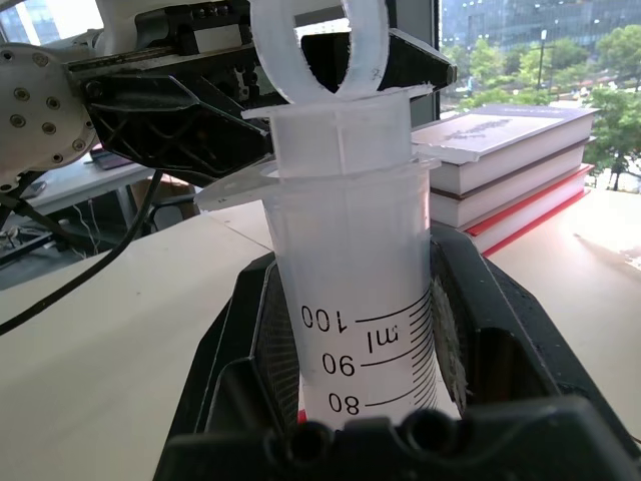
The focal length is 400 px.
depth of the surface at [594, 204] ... 46.6 cm
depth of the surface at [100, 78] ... 11.8 cm
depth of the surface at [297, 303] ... 8.0 cm
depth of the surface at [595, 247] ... 39.4 cm
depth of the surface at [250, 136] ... 7.7 cm
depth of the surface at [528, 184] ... 39.2 cm
